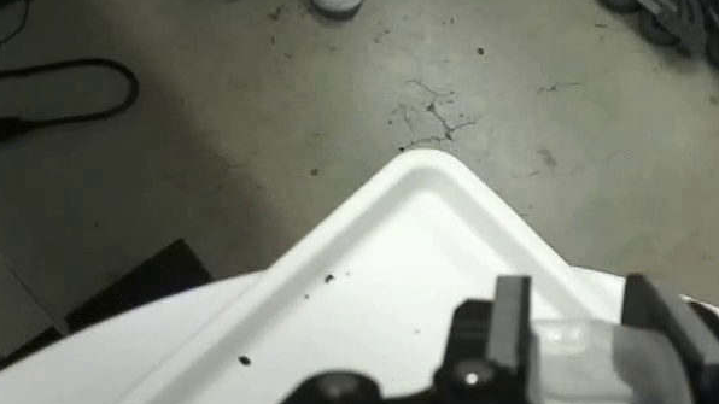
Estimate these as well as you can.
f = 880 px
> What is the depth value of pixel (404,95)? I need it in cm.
146.2 cm
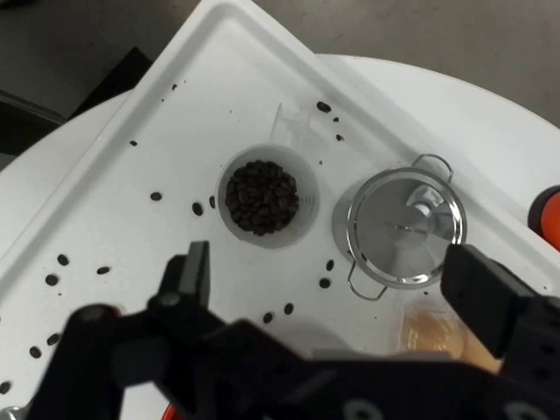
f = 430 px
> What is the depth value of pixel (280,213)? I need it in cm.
39.5 cm
